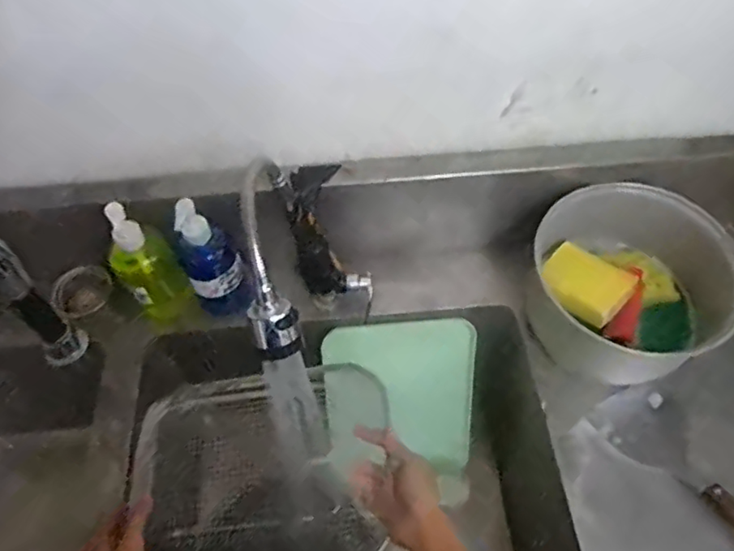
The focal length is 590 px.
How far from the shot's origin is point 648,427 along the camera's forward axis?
2.518 ft

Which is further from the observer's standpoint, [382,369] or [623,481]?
[382,369]

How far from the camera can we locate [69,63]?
0.675 m

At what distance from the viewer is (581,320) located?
75.6cm

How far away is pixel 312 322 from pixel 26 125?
0.429m

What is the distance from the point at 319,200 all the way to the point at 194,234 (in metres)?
0.156

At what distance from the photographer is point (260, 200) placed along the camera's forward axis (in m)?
0.683

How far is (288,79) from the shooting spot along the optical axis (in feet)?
2.809

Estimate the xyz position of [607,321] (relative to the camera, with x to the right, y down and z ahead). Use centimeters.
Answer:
(30.7, 5.9, 75.3)

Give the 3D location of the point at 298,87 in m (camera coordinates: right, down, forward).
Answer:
(-0.100, -0.277, 0.864)

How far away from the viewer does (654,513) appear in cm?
65.4

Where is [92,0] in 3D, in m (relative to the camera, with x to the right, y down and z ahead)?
(-0.292, -0.292, 0.622)

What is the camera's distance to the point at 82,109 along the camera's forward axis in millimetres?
737

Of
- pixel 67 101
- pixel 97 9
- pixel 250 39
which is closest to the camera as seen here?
pixel 97 9

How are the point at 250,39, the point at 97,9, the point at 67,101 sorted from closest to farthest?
the point at 97,9
the point at 67,101
the point at 250,39

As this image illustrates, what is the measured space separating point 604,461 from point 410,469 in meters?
0.256

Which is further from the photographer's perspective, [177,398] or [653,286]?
[653,286]

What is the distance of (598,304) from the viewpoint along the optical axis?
74.5cm

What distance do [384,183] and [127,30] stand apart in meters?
0.351

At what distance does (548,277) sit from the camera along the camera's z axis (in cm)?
78.6

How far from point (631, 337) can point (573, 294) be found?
0.092 metres

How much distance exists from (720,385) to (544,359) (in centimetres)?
21.7

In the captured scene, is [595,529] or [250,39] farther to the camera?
[250,39]
